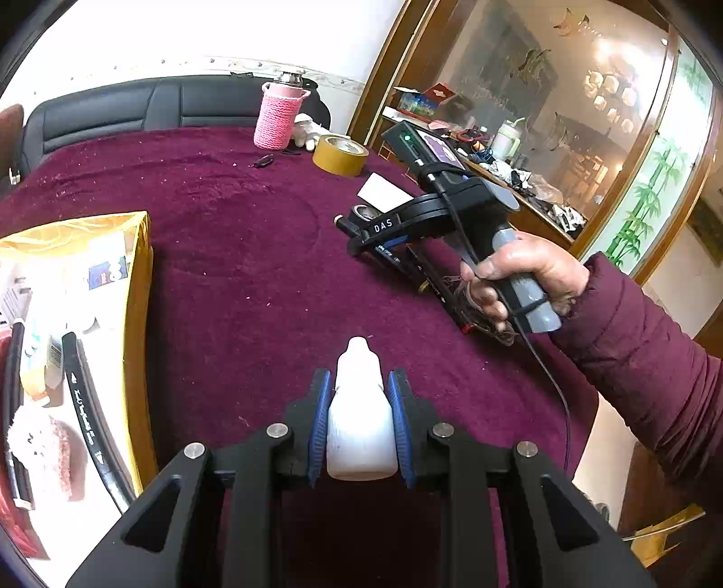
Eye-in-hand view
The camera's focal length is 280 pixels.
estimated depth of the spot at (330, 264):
29.5 centimetres
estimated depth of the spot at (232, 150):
43.6 centimetres
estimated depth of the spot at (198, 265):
22.5 centimetres
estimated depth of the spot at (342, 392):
10.0 centimetres
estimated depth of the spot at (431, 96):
107.0 centimetres
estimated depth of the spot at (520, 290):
20.0 centimetres
